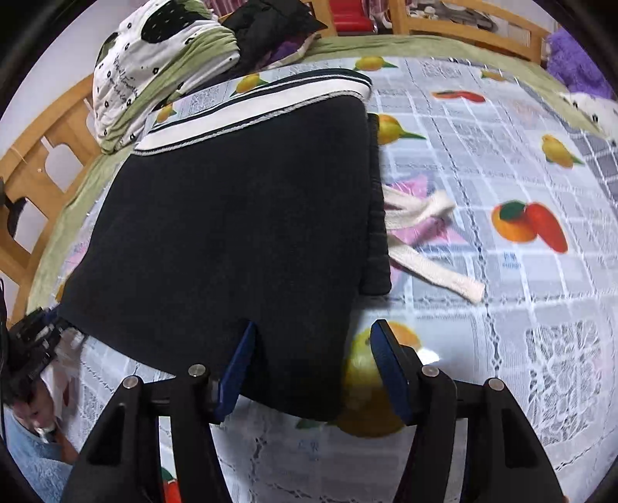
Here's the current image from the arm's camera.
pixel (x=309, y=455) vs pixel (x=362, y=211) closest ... Pixel (x=309, y=455).
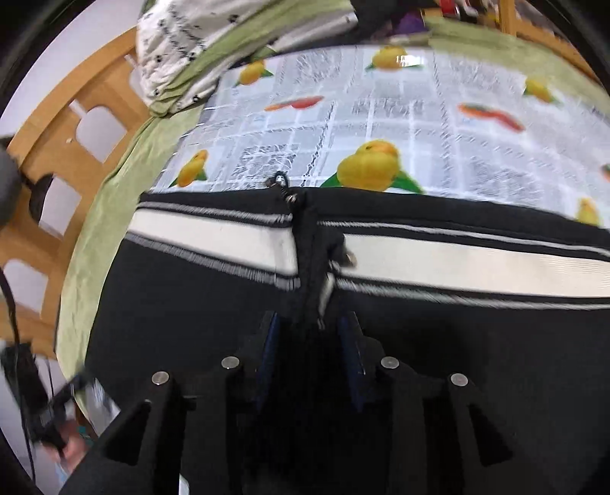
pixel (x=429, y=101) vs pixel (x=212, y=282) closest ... Pixel (x=212, y=282).
